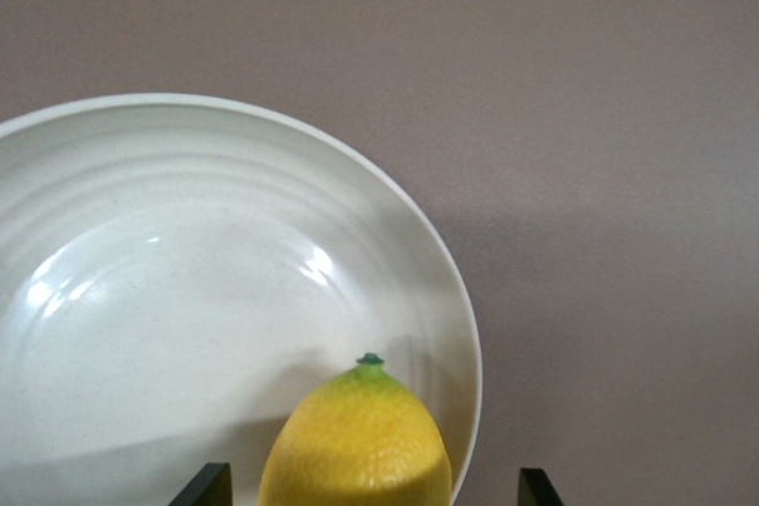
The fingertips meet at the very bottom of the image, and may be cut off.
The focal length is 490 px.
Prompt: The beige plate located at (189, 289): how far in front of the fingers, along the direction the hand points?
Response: 0.8 cm.

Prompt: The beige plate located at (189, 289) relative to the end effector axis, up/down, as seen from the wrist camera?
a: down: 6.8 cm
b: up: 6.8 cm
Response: b

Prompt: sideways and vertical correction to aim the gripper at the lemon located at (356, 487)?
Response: Left: 0.4 cm and up: 1.4 cm.

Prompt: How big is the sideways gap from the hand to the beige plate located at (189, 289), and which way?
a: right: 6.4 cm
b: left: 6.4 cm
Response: b

